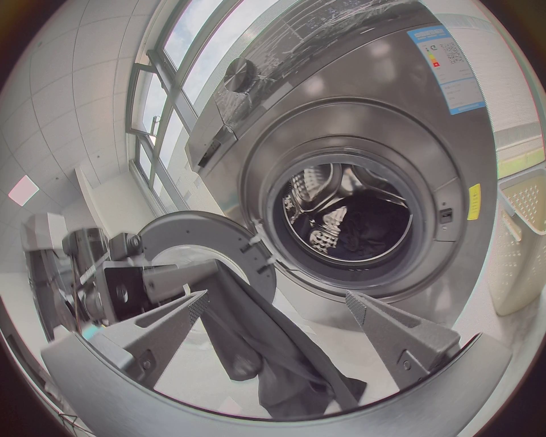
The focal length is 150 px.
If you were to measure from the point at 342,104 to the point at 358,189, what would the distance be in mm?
361

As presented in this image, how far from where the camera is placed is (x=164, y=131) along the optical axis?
163.9cm

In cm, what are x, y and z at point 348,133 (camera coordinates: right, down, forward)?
(10.3, -11.5, 17.1)

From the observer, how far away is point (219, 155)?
0.31m

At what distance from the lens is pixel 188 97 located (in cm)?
116.3

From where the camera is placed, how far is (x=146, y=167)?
2.79m

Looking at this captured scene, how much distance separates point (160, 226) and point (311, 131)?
1.234 feet

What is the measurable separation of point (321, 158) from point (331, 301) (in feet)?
1.31

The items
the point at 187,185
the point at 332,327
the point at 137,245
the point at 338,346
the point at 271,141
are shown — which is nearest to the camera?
the point at 271,141

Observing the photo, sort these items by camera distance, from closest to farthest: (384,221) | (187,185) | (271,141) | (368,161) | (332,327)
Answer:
(368,161), (271,141), (384,221), (332,327), (187,185)

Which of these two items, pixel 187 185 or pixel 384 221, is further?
pixel 187 185

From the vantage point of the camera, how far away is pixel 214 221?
341mm

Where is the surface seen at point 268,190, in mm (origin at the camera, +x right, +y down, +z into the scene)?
(-10, -56, 300)

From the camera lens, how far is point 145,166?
9.287ft

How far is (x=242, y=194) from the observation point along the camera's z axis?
1.143ft

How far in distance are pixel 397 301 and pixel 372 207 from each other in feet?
0.89

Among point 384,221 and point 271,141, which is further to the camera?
point 384,221

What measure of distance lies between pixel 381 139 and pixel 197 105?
171.8 cm

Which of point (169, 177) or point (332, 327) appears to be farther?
point (169, 177)

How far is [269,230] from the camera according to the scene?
1.215 feet

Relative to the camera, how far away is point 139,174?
2969 millimetres

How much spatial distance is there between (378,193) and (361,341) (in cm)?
52.6

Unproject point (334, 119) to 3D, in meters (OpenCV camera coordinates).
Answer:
(0.083, -0.133, 0.168)
